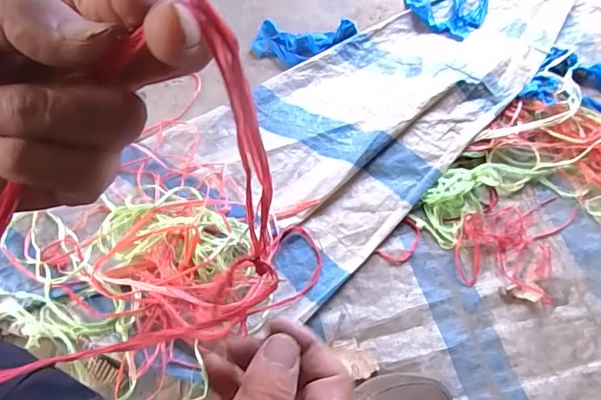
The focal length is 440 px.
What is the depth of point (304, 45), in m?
1.105
